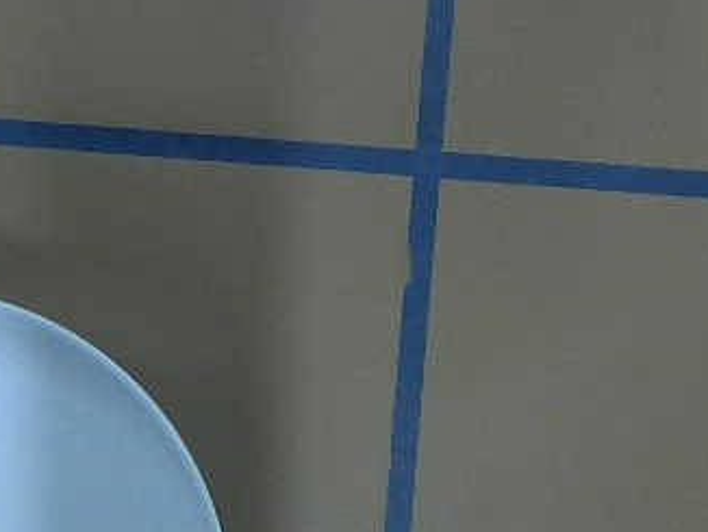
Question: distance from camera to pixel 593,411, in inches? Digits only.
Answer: 15

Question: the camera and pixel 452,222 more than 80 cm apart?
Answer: no

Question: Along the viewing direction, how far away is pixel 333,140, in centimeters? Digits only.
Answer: 37

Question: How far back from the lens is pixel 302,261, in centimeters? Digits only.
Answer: 38

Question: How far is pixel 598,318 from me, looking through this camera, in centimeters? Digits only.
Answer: 38

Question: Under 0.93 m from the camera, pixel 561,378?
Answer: yes

